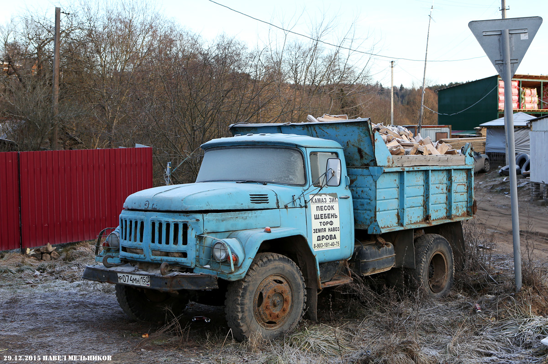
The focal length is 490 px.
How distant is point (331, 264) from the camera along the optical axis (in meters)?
5.86

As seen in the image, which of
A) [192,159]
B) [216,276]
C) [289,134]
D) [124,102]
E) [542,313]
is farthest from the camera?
[124,102]

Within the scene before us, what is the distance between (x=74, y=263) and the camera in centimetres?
867

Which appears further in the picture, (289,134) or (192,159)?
(192,159)

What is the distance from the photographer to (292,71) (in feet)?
57.2

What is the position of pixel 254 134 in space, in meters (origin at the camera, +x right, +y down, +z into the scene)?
(-0.24, -0.60, 6.12)

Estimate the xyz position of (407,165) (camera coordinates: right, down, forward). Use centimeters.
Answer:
(180, -22, 659)

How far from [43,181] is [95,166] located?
1.11 meters

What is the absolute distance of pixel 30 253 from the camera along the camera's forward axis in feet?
30.0

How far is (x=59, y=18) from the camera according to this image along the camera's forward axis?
17.8 metres

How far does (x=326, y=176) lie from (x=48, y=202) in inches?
257

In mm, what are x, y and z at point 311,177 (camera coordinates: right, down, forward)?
(436, -53, 5648)

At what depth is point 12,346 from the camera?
185 inches

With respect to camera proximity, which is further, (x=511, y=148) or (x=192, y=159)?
(x=192, y=159)

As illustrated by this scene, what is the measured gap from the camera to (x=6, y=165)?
9180mm

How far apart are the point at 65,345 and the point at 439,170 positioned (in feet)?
17.8

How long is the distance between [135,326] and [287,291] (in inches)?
72.5

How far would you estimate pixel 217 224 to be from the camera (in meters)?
4.79

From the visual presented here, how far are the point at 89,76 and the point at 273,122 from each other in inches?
445

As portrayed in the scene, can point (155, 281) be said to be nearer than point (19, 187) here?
Yes

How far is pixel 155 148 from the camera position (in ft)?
45.3

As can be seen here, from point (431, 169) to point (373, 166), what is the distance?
1.33m

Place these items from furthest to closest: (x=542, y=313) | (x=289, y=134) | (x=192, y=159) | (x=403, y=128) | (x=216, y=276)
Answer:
(x=192, y=159)
(x=403, y=128)
(x=289, y=134)
(x=542, y=313)
(x=216, y=276)
